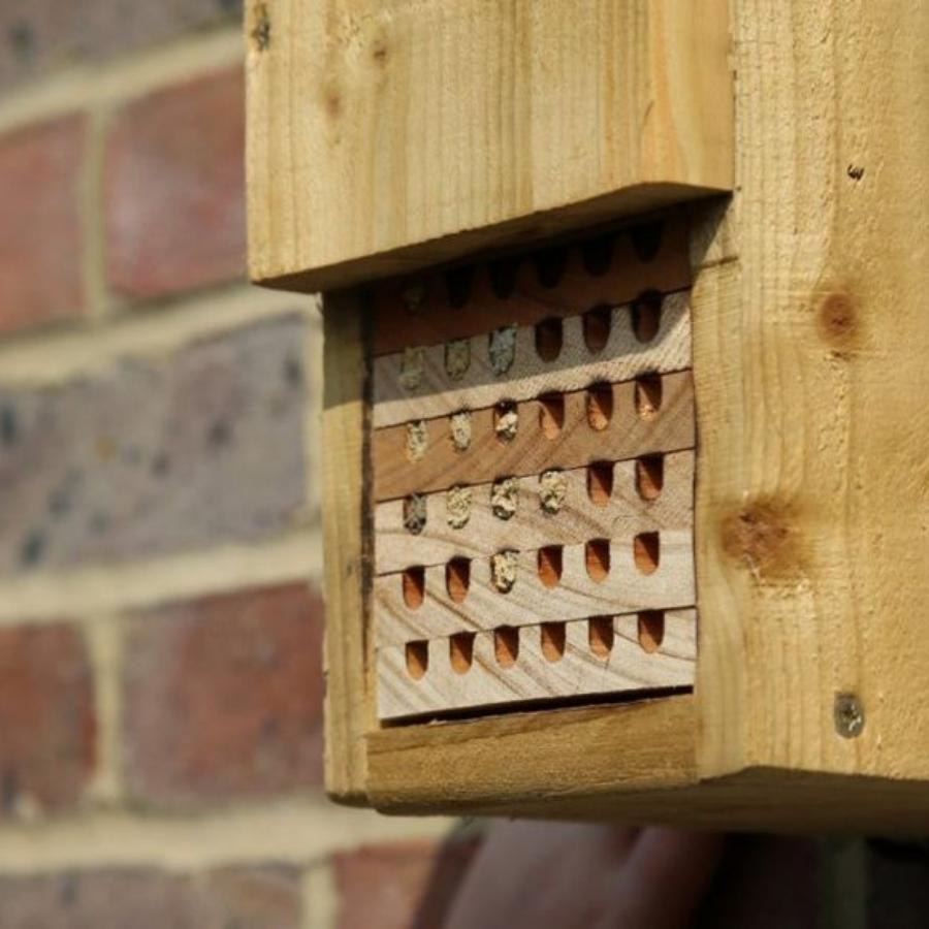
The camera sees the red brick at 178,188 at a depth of 56 inches.
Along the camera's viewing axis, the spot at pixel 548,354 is 40 inches out.
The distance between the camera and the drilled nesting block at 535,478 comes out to 40 inches.
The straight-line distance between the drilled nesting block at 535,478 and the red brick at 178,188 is 17 inches.
